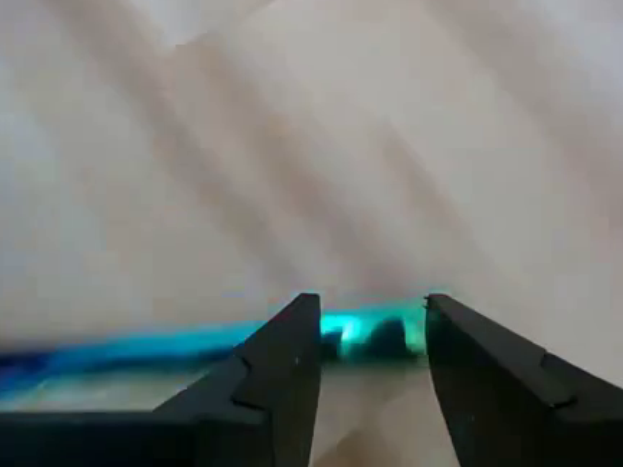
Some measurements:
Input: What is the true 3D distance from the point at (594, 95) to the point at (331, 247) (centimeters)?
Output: 10.7
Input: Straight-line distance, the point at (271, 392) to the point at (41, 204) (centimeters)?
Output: 10.2
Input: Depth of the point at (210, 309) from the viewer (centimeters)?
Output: 12.6
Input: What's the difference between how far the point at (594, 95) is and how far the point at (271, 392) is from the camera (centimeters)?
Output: 9.3
